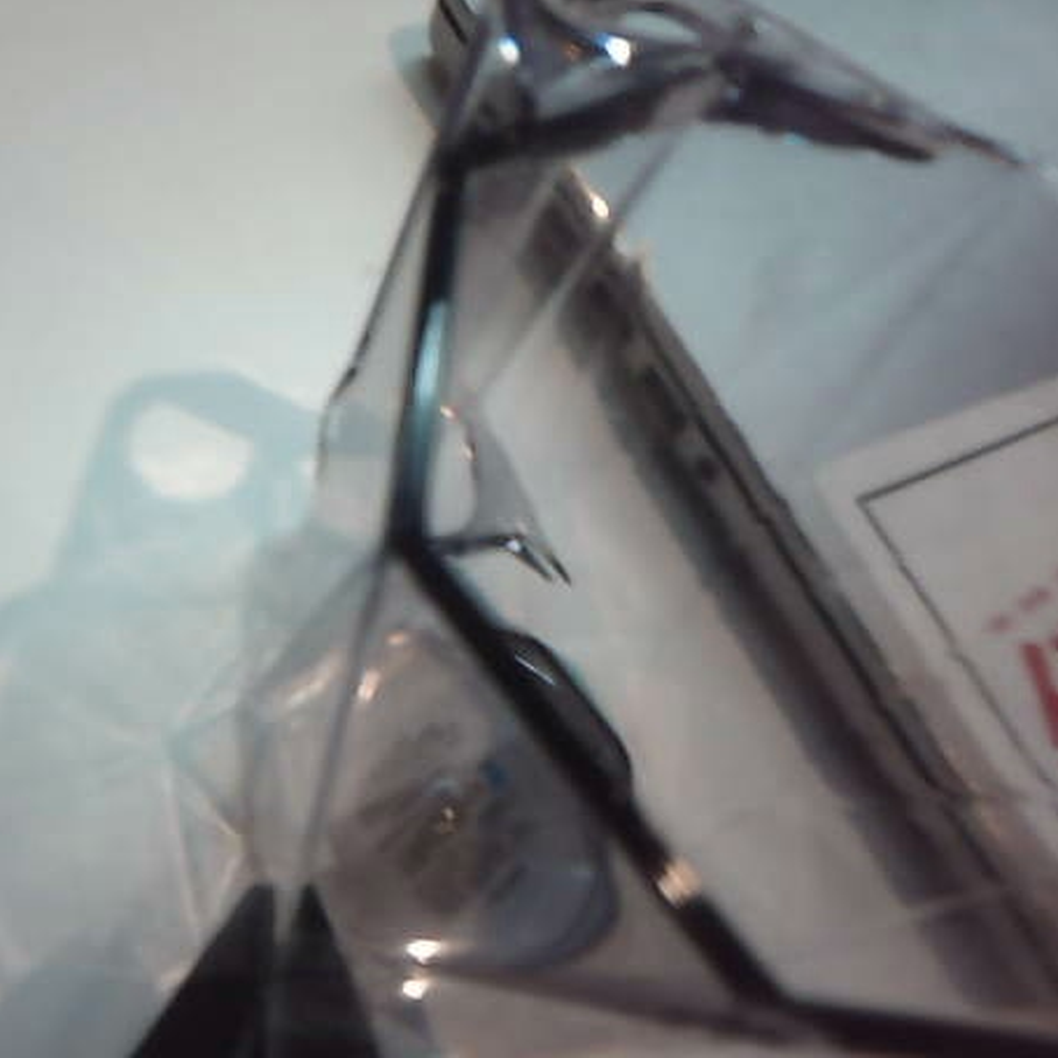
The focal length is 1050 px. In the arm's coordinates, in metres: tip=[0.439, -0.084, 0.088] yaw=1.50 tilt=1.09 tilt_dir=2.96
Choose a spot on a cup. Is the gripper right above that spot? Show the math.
Cup: at (600, 525)
Going straight down, the gripper lands at: (222, 1005)
Error right in the picture ≈ 0.058 m
Error up in the picture ≈ 0.080 m
Picture right, in the arm's axes = (cos(yaw), sin(yaw)) = (cos(1.50), sin(1.50)) = (0.071, 0.997)
Picture up, in the arm's axes = (-sin(yaw), cos(yaw)) = (-0.997, 0.071)
Move = error right × picture right + error up × picture up = 0.058 × (0.071, 0.997) + 0.080 × (-0.997, 0.071) = (-0.076, 0.064) m
Goal = tip + move = (0.439, -0.084) + (-0.076, 0.064) = (0.363, -0.020) m
Distance to move = √((-0.076)² + 0.064²) = 0.099 m
Lined up (within 0.02 m)? 0.099 ≥ 0.02, so no
